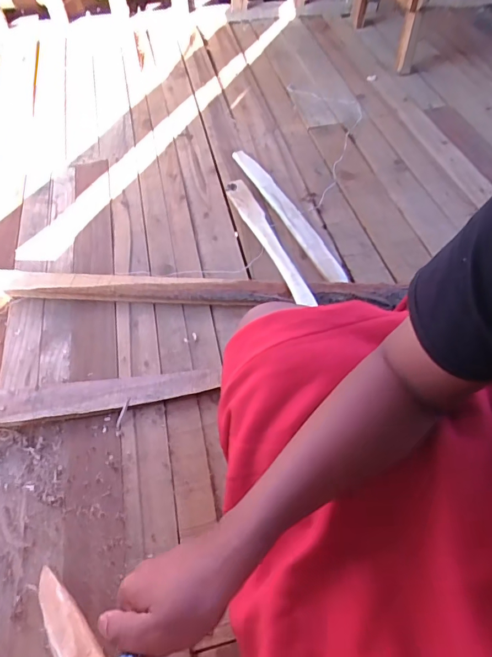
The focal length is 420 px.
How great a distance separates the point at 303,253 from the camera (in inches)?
33.68

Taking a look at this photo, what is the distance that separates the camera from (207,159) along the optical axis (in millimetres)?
1051

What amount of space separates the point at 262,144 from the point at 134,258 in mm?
466

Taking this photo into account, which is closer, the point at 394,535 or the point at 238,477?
the point at 394,535

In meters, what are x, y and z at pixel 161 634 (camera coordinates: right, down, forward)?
(-0.061, 0.219, 0.303)

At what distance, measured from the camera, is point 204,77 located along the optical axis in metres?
1.281

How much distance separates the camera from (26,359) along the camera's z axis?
744mm

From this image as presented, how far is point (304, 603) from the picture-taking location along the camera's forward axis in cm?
42.4

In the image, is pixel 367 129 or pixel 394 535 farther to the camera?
pixel 367 129

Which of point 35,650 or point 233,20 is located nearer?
point 35,650

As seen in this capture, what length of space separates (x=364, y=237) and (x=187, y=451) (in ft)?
1.834

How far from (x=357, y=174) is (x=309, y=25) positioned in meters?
1.004

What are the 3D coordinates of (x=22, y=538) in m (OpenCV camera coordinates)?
(-0.302, 0.284, 0.570)

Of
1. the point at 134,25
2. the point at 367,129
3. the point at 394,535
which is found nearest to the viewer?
the point at 394,535

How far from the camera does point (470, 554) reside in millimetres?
370

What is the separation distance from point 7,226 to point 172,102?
0.612 m

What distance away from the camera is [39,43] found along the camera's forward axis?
1.450 m

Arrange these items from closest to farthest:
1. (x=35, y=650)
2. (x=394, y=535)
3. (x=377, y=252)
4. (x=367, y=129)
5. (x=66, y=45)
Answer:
(x=394, y=535), (x=35, y=650), (x=377, y=252), (x=367, y=129), (x=66, y=45)

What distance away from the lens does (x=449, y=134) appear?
3.735 feet

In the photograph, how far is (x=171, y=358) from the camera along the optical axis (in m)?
0.716

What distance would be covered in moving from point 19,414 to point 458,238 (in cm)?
63.7

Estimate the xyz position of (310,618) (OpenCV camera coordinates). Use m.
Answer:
(0.064, 0.285, 0.415)

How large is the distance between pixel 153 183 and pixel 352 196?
1.532ft
